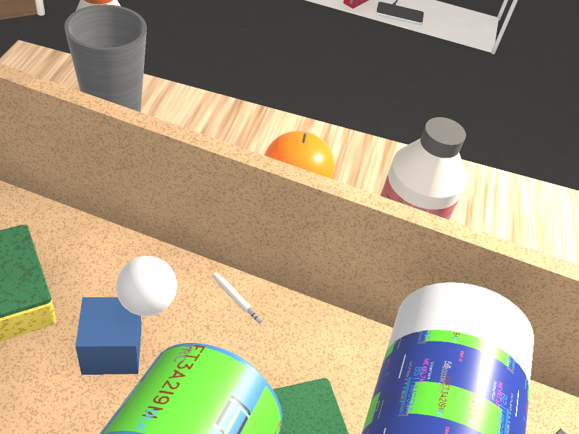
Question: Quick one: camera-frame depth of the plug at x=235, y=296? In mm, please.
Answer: 506 millimeters

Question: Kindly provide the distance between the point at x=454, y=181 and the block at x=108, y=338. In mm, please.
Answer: 269 millimeters

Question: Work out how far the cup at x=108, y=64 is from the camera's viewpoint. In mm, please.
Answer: 535 millimeters

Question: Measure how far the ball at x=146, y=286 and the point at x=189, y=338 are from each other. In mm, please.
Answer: 79 millimeters

